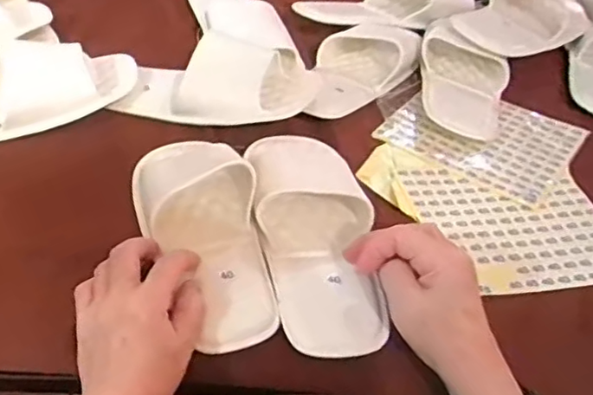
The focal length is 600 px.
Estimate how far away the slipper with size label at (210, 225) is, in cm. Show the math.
Edges: (185, 141), (222, 354)
Actual size ≈ 17.7 cm
Size in pixels = √((222 − 185)² + (354 − 141)²) = 216 px
Depth = focal length × actual size / size in pixels = 600 × 17.7 / 216 = 49.2 cm
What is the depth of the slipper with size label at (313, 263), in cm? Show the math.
Edges: (300, 136), (339, 357)
Actual size ≈ 18.7 cm
Size in pixels = √((339 − 300)² + (357 − 136)²) = 224 px
Depth = focal length × actual size / size in pixels = 600 × 18.7 / 224 = 50.1 cm
